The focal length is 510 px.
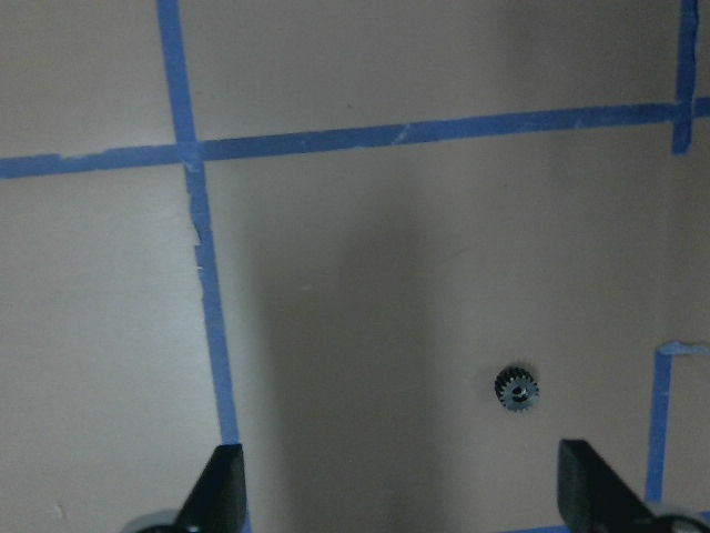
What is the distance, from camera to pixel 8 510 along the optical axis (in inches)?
11.68

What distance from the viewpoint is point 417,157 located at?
0.255m

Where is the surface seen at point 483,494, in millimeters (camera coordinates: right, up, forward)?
(73, -132, 301)

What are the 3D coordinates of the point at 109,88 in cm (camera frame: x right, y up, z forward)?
(-11.8, 8.6, 24.5)

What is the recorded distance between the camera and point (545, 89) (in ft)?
0.815

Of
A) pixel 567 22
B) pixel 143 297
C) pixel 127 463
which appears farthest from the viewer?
pixel 127 463

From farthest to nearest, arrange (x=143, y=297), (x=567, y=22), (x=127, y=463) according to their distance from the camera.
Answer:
1. (x=127, y=463)
2. (x=143, y=297)
3. (x=567, y=22)

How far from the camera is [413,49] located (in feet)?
0.798

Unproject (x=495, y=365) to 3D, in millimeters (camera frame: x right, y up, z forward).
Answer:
(75, -53, 282)

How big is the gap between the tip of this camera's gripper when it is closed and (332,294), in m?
0.121

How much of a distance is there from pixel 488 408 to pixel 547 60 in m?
0.183

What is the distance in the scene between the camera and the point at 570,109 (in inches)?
9.87

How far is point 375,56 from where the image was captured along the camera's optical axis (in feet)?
0.799

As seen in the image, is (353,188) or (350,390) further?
(350,390)

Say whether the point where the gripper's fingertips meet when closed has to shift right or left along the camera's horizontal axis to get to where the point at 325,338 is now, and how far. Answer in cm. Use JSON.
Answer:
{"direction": "left", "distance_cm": 3.0}

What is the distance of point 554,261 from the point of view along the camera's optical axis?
0.268m

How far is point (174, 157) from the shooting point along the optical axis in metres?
0.252

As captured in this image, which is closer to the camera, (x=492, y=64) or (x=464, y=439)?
(x=492, y=64)

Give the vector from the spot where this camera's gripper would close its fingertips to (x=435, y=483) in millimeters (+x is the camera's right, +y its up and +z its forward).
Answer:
(32, -67, 138)

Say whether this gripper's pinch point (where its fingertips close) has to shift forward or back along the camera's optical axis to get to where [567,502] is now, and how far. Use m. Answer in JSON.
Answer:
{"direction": "back", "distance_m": 0.021}

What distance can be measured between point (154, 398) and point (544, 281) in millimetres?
219

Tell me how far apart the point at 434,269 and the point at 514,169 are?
64 millimetres

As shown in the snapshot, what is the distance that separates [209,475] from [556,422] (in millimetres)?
224

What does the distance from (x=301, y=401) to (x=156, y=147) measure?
0.152m

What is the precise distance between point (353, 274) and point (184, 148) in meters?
0.104

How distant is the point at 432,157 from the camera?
255mm

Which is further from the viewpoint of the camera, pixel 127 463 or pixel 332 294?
pixel 127 463
